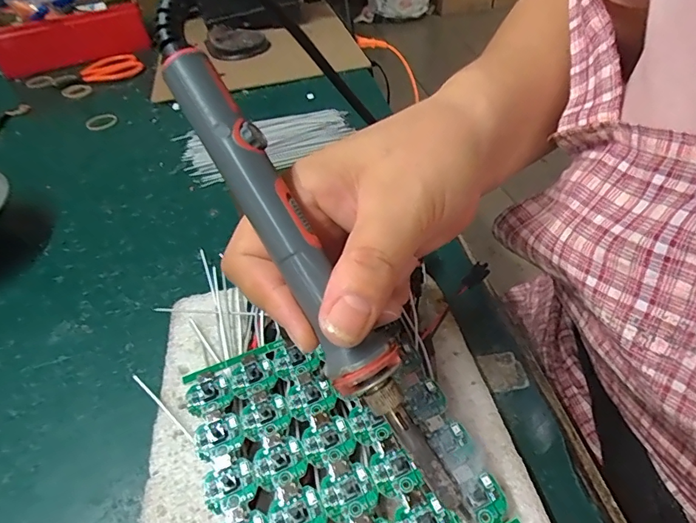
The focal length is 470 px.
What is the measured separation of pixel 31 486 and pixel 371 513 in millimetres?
165

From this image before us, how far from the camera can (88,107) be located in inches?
21.67

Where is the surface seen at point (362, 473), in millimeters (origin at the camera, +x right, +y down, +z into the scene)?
(6, 85, 190)

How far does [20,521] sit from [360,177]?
0.214 meters

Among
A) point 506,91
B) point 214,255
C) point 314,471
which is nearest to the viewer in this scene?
point 314,471

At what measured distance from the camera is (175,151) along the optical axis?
1.482 feet

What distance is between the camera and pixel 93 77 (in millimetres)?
623

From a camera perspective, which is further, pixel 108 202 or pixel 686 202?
pixel 108 202

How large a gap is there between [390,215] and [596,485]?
0.167 metres

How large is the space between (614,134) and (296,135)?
0.957 ft

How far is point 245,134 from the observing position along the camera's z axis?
0.541ft

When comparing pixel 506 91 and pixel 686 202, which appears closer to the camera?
pixel 686 202

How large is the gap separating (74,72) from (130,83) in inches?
3.65

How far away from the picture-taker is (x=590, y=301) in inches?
8.15

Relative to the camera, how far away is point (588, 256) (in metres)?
0.203

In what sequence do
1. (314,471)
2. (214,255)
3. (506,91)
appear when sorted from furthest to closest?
(214,255) > (506,91) > (314,471)

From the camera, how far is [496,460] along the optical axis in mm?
204

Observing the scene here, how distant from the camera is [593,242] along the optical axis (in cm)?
20.2

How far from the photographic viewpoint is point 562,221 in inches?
8.89

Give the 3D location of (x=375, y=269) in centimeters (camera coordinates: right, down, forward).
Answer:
(0.9, 0.3, 15.8)

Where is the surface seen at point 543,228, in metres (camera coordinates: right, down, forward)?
(0.098, -0.017, 0.238)

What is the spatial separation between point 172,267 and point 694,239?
0.298m

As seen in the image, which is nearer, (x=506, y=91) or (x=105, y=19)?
(x=506, y=91)
